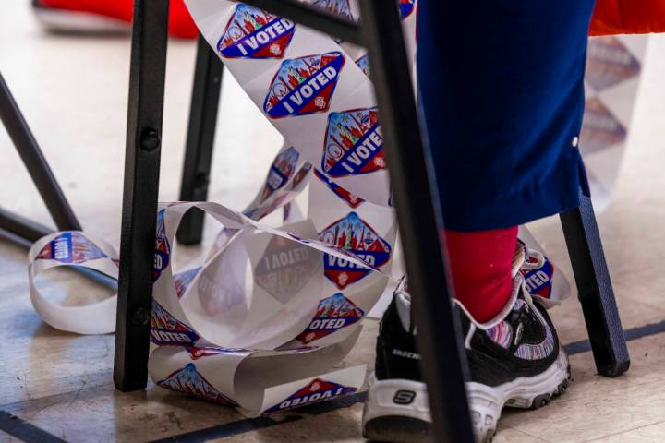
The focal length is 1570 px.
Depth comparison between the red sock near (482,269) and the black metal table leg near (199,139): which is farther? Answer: black metal table leg
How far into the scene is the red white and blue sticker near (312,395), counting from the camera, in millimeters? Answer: 1396
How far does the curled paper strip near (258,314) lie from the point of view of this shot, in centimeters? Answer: 155.7
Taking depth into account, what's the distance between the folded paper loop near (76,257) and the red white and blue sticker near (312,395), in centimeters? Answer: 33.2
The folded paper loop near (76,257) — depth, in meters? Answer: 1.590
